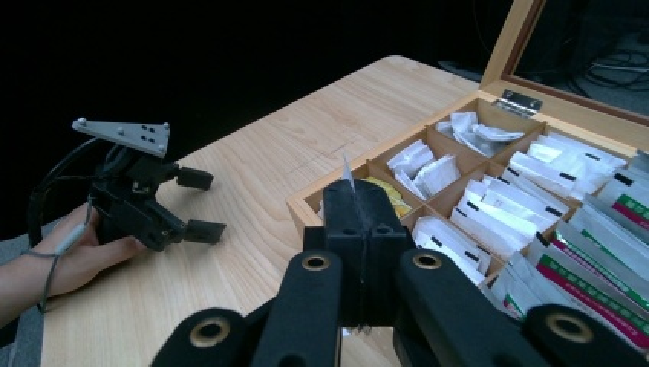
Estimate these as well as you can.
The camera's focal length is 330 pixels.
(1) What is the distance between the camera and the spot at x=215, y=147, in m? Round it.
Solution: 0.50
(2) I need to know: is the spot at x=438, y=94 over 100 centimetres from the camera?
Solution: nope
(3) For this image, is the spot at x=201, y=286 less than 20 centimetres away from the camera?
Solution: nope
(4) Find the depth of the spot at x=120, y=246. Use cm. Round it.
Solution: 33
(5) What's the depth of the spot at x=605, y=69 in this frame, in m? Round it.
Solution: 1.52
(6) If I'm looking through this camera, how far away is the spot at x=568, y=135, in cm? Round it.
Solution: 27
